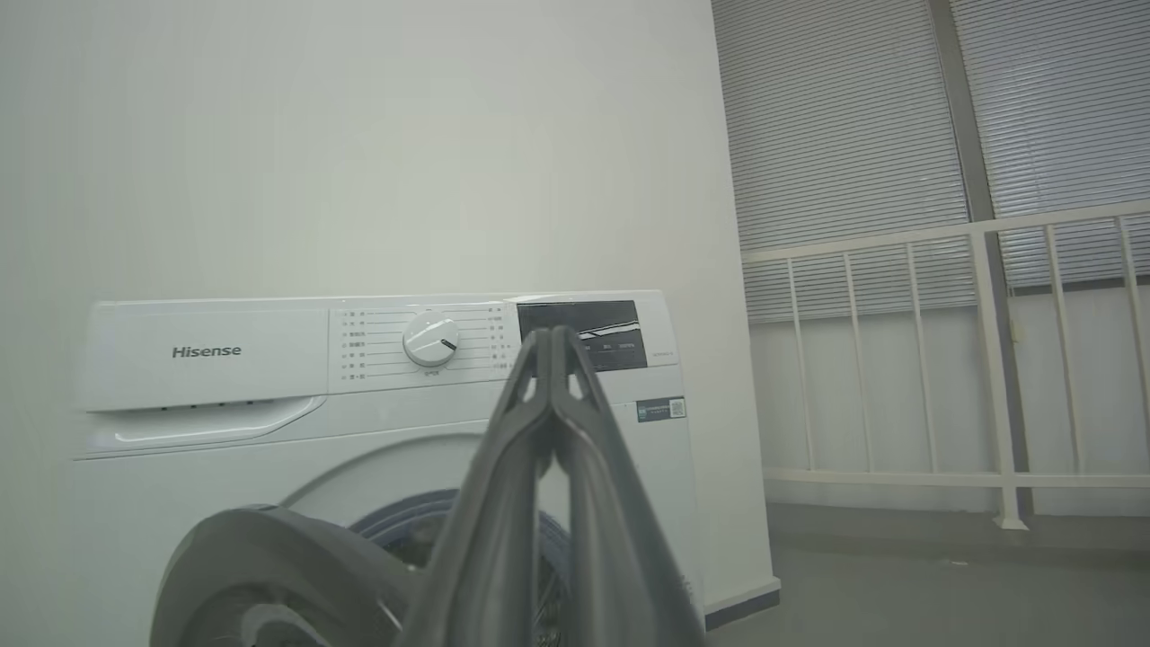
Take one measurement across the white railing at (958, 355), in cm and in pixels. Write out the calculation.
Real size ≈ 98.8 cm
Edge pixels: (946, 226), (972, 486)
Apparent size = √((972 − 946)² + (486 − 226)²) = 261 px
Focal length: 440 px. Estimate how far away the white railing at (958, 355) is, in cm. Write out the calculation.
Depth = focal length × real size ÷ apparent size = 440 × 98.8 ÷ 261 = 166.6 cm
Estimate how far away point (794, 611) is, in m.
1.228
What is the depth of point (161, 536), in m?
0.362
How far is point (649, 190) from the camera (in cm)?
121.7
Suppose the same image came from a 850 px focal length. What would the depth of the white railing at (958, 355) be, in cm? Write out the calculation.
Depth = focal length × real size ÷ apparent size = 850 × 98.8 ÷ 261 = 321.8 cm
